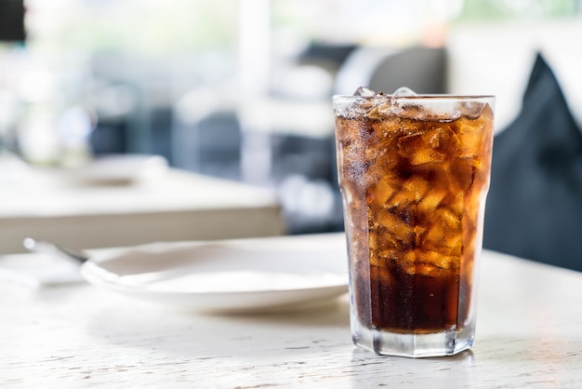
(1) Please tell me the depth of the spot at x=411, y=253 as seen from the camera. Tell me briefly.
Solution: Around 69.1 cm.
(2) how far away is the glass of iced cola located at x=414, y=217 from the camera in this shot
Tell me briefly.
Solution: I'd estimate 68.9 cm.
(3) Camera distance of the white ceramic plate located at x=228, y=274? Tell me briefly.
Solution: It's roughly 89.5 cm from the lens.
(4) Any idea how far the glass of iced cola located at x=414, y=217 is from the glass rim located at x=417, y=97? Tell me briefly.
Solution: Looks like 6.6 cm.
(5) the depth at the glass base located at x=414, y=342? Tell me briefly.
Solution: Close to 69.0 cm.
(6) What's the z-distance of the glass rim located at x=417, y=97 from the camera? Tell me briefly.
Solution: About 68.2 cm.
